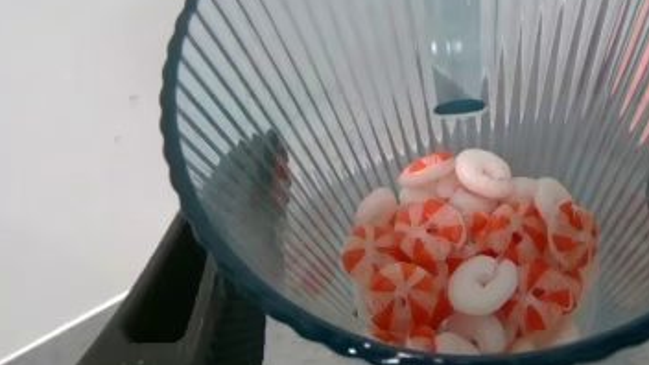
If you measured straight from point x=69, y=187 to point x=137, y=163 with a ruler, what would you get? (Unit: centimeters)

4.6 centimeters.

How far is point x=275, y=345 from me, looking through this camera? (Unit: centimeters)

41.1 centimeters.

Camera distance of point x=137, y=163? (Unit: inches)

15.6 inches.

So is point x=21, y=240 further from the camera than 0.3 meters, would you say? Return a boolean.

True

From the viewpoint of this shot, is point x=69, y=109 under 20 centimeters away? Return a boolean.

False

